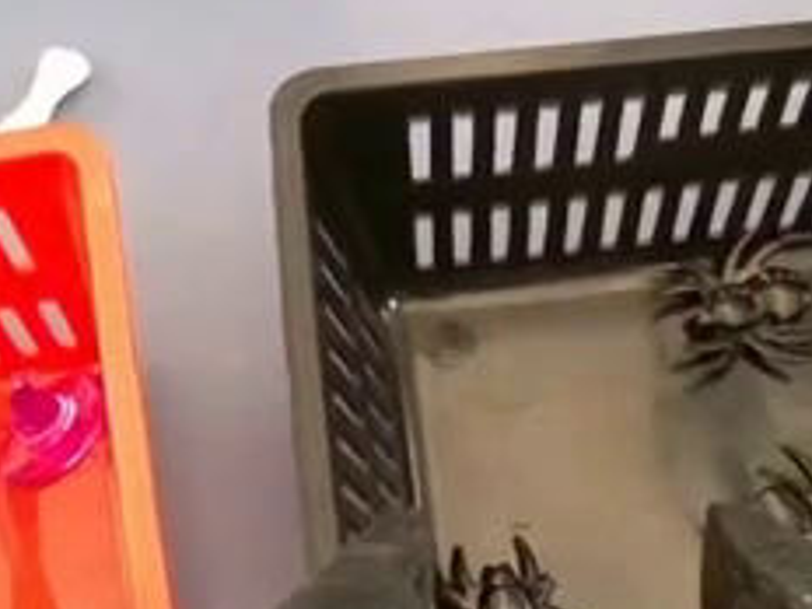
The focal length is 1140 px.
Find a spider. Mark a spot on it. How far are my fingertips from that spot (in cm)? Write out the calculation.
Where the fingertips would meet: pixel (562, 586), depth ≈ 10.9 cm
Spider: pixel (743, 299), depth ≈ 21.5 cm
Forward = object depth − fingertip depth = 21.5 − 10.9 = 10.6 cm
Right of the fingertips ≈ 4.5 cm
Down from the fingertips ≈ -3.6 cm
Total distance = √(forward² + right² + down²) = √(10.6² + 4.5² + (-3.6)²) = 12.1 cm
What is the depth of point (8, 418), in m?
0.20
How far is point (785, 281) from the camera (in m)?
0.22
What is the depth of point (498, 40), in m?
0.24
